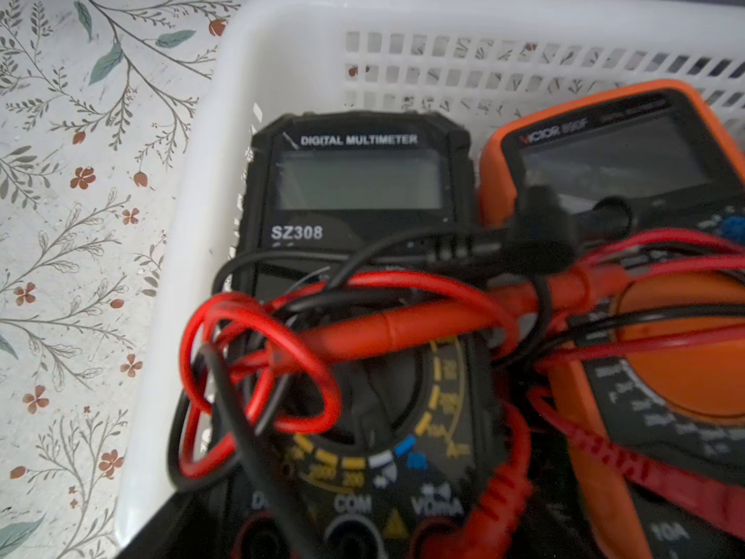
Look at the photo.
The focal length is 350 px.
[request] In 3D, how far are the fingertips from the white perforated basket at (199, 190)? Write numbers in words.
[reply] eleven centimetres
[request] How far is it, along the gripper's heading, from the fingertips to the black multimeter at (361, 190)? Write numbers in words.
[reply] five centimetres
